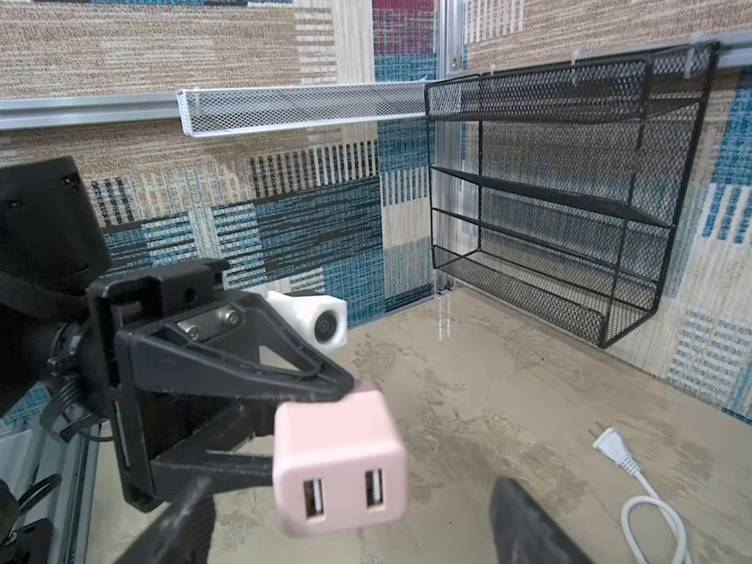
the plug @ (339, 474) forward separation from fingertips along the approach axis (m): 0.013
